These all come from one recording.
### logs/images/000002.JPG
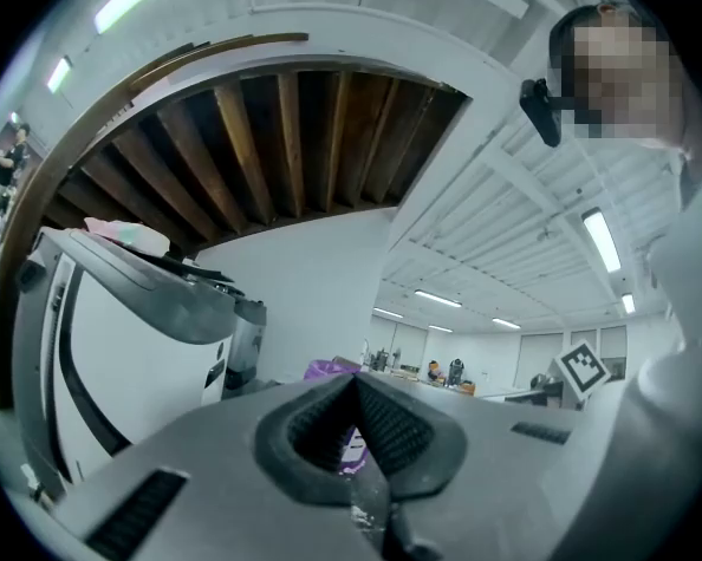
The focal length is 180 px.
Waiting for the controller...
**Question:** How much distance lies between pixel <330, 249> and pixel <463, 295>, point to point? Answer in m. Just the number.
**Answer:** 3.49

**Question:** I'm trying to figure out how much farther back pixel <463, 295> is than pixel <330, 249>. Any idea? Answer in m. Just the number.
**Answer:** 2.04

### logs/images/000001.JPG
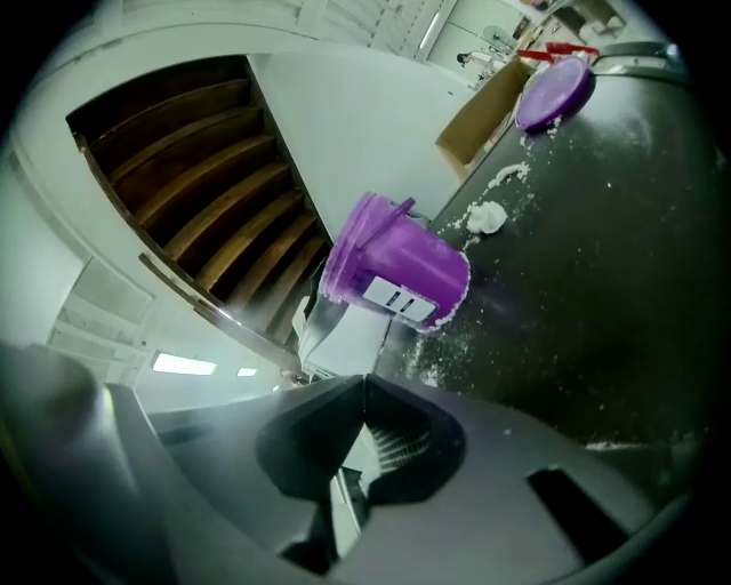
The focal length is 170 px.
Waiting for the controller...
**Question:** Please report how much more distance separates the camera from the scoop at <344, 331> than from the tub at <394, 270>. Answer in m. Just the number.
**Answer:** 0.36

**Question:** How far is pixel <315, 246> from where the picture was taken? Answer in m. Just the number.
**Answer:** 1.78

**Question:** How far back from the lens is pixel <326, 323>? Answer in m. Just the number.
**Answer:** 0.55

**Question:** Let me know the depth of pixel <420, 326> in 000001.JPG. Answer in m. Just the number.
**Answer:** 0.23

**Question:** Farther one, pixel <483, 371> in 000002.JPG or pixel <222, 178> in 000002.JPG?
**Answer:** pixel <483, 371> in 000002.JPG

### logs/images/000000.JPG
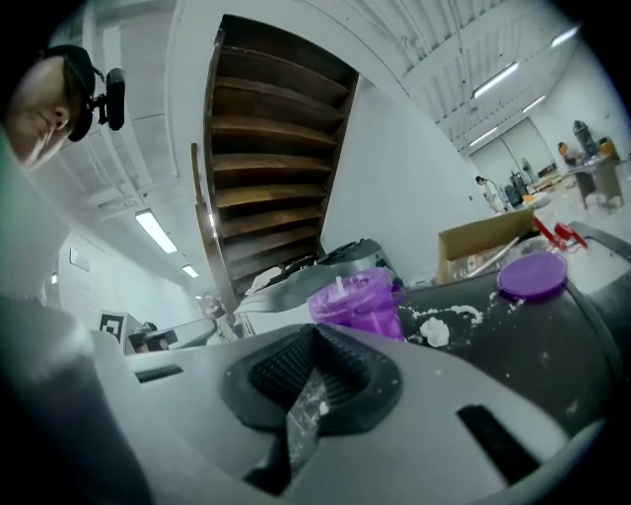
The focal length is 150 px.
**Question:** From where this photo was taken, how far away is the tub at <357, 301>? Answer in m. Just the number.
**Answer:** 0.20

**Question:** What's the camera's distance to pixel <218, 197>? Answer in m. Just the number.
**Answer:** 0.99

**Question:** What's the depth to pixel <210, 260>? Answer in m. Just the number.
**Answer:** 1.42

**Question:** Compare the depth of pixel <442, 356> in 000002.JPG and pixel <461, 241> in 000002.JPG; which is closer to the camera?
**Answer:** pixel <461, 241> in 000002.JPG

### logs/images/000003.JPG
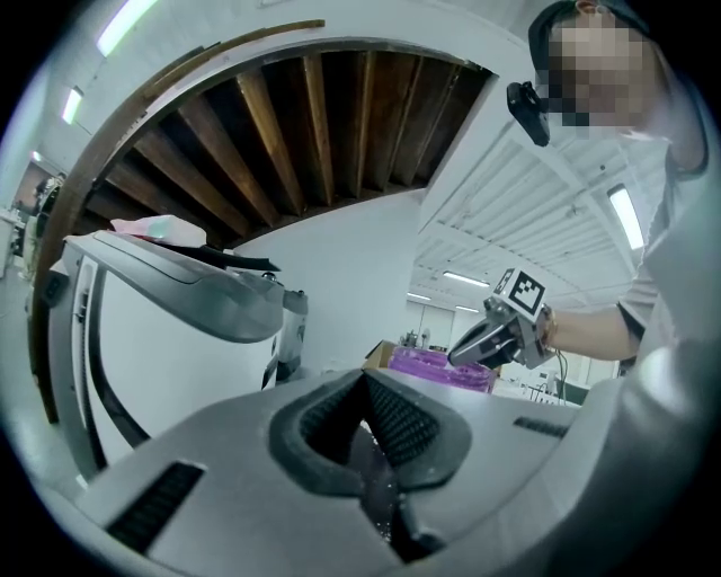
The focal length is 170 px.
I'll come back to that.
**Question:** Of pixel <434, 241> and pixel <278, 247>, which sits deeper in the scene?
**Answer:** pixel <434, 241>

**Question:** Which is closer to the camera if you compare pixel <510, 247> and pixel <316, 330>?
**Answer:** pixel <316, 330>

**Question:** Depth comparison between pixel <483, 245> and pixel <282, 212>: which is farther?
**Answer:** pixel <483, 245>

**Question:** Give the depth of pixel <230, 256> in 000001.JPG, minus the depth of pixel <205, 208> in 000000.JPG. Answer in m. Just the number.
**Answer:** -0.30

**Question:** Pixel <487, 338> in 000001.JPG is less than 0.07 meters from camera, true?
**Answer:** No.

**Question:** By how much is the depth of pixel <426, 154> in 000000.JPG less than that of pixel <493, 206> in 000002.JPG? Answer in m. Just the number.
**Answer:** 0.61

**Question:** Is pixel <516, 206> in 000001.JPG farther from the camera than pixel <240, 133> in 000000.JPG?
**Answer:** No.

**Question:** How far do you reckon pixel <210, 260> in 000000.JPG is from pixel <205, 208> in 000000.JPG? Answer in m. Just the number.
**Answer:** 0.56

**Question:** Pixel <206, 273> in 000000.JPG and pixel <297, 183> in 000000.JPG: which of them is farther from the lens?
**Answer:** pixel <206, 273> in 000000.JPG

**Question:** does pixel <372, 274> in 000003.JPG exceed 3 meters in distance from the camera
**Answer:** No.

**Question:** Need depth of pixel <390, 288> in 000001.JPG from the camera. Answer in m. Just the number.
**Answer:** 0.19

